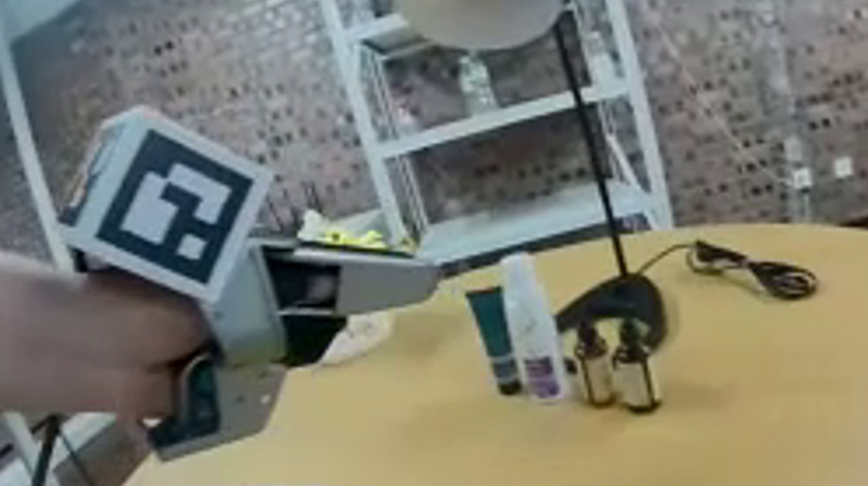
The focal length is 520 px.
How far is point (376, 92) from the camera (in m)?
2.346
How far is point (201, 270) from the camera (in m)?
0.208
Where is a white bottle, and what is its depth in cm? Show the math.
Location: (537, 347)
Edge pixels: (516, 252), (548, 399)
Apparent size = √((548 - 516)² + (399 - 252)²) = 150 px
Physical size ≈ 14.3 cm
Distance from the camera = focal length × physical size / apparent size = 520 × 14.3 / 150 = 49.6 cm
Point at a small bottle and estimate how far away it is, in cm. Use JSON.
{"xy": [631, 368], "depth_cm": 41.3}
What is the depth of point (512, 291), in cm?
46.8
